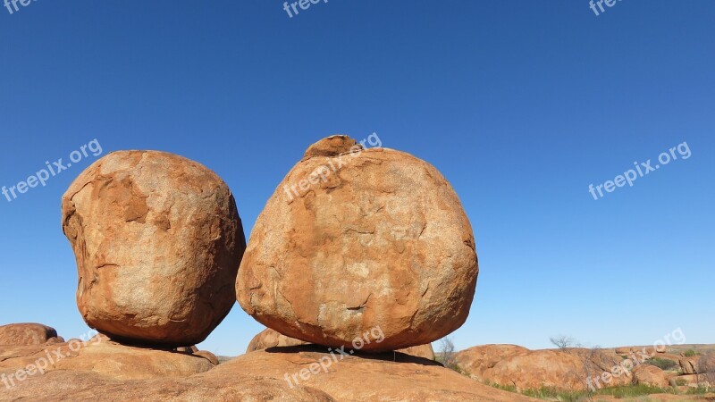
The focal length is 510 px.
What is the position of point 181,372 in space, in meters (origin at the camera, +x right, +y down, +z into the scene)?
(-3.14, 3.06, 9.05)

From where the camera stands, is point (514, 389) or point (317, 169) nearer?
point (317, 169)

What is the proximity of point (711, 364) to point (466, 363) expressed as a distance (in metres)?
9.54

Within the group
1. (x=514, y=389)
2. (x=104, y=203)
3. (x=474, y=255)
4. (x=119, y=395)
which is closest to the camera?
(x=119, y=395)

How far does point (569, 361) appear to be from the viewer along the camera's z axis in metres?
17.5

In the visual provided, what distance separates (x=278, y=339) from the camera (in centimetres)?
1694

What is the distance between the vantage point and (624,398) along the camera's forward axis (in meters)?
14.9

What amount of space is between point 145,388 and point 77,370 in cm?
434

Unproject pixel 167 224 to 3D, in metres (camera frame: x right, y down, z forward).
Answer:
(-3.33, 0.42, 8.87)

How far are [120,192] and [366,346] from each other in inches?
204

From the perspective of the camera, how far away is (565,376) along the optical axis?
16797 mm

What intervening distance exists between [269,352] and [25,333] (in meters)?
12.7

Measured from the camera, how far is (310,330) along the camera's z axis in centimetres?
743

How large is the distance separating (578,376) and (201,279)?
13626mm

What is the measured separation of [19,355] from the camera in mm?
9352

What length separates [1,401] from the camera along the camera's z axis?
5820 mm

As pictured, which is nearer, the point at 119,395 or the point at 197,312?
the point at 119,395

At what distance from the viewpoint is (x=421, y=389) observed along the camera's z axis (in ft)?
19.8

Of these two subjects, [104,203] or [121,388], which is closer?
[121,388]

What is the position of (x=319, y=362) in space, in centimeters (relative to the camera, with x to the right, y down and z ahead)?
(-55, 233, 729)

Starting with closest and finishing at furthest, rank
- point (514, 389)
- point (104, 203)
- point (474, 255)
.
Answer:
point (474, 255)
point (104, 203)
point (514, 389)

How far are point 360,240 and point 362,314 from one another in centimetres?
105

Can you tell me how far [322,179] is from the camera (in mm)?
7684
